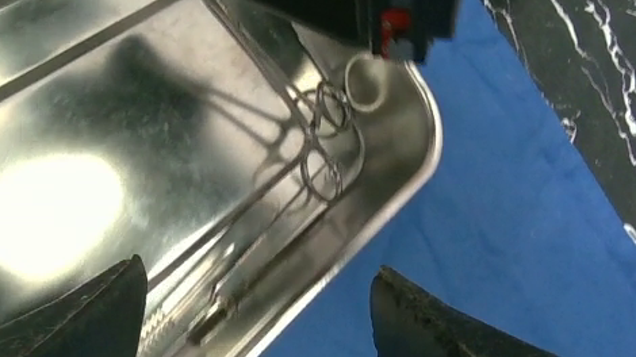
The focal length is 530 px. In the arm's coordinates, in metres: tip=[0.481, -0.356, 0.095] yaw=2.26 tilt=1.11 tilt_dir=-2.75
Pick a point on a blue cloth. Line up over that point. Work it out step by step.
Blue cloth: at (512, 233)
Spot straight below the gripper: (162, 281)
Error right in the image ≈ 0.210 m
Error up in the image ≈ 0.030 m
Image right, in the arm's axes = (cos(yaw), sin(yaw)) = (cos(2.26), sin(2.26)) = (-0.636, 0.772)
Image up, in the arm's axes = (-sin(yaw), cos(yaw)) = (-0.772, -0.636)
Move = error right × image right + error up × image up = 0.210 × (-0.636, 0.772) + 0.030 × (-0.772, -0.636) = (-0.157, 0.143) m
Goal = tip + move = (0.481, -0.356) + (-0.157, 0.143) = (0.324, -0.213) m
Distance to move = √((-0.157)² + 0.143²) = 0.212 m
Lined up already (within 0.02 m)? 0.212 ≥ 0.02, so no
